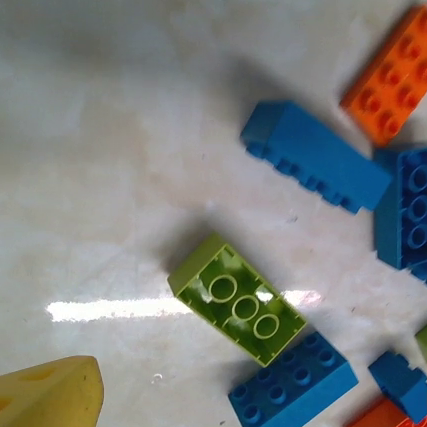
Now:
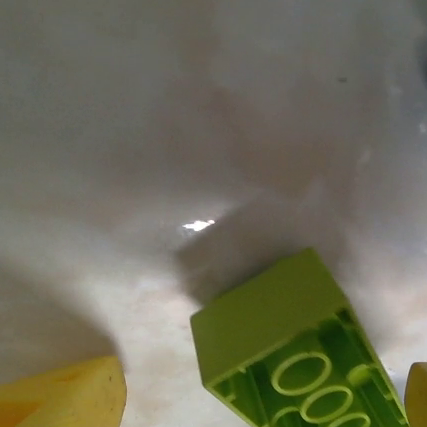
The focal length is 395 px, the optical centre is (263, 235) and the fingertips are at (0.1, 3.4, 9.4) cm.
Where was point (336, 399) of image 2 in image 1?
[250, 305]
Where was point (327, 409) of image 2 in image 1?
[248, 313]
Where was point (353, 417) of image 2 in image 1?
[265, 316]
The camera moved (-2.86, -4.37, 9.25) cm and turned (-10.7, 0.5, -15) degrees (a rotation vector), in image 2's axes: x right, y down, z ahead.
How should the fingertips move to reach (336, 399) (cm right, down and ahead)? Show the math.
Match in image 1: (250, 305)
Lens distortion: small
Corrected for the turn = (250, 305) rotated by (10.7, -0.5, 15) degrees = (239, 225)
Disparity in y = 225 − 399 = -174 px
Pixels from centre = 225 − 235 = -10 px
Depth = (focal length × move down − pixels from centre × move ahead) / disparity = (395 × (-4.37) − (-10) × 9.25) / (-174) = (-1726.15 − (-92.5)) / (-174) = -1633.65 / (-174) = 9.4 cm
Right of the camera = (x − centre x) × depth / focal length = (336 − 263) × 9.4 / 395 = 1.7 cm
Down from the camera = (y − centre y) × depth / focal length = (399 − 235) × 9.4 / 395 = 3.9 cm
From the fingertips = (right, down, depth) − fingertips = (1.7, 3.9, 9.4) − (0.1, 3.4, 9.4) = (1.6, 0.5, 0.0) cm
Between the fingers? yes
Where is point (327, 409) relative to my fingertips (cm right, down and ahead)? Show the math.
Match in image 1: (248, 313)
Lens distortion: small
Corrected for the turn = (248, 313) rotated by (10.7, -0.5, 15) degrees = (235, 232)
Disparity in y = 232 − 409 = -177 px
Pixels from centre = 232 − 235 = -3 px
Depth = (focal length × move down − pixels from centre × move ahead) / disparity = (395 × (-4.37) − (-3) × 9.25) / (-177) = (-1726.15 − (-27.75)) / (-177) = -1698.4 / (-177) = 9.6 cm
Right of the camera = (x − centre x) × depth / focal length = (327 − 263) × 9.6 / 395 = 1.6 cm
Down from the camera = (y − centre y) × depth / focal length = (409 − 235) × 9.6 / 395 = 4.2 cm
From the fingertips = (right, down, depth) − fingertips = (1.6, 4.2, 9.6) − (0.1, 3.4, 9.4) = (1.5, 0.8, 0.2) cm
Between the fingers? yes
